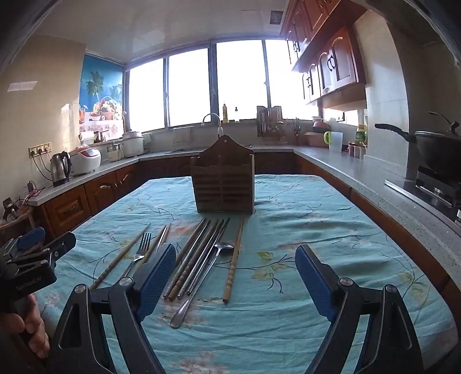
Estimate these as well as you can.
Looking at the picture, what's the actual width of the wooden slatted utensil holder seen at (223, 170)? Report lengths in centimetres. roughly 14.8 cm
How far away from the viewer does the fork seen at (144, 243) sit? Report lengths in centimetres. roughly 31.0 cm
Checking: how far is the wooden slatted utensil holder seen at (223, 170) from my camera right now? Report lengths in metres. roughly 0.394 m
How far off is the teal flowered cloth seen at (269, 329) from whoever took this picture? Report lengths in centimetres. roughly 14.7 cm
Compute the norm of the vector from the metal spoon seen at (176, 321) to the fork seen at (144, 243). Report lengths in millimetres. roughly 195 mm
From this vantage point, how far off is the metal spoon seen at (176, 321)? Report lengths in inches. roughly 6.2 in
